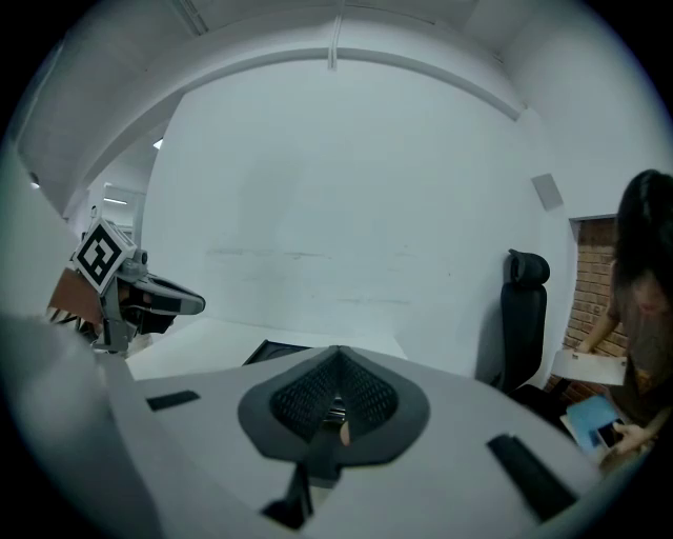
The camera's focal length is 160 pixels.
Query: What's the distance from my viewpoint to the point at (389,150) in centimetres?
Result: 52.4 centimetres
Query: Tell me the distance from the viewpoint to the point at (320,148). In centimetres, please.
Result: 52.5 centimetres
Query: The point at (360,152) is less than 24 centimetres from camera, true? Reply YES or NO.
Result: NO
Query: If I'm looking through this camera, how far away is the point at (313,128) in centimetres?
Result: 51.6 centimetres
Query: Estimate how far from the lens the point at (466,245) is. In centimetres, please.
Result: 55.3 centimetres
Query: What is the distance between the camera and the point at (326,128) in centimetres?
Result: 51.6 centimetres
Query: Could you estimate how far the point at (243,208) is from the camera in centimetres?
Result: 54.3 centimetres
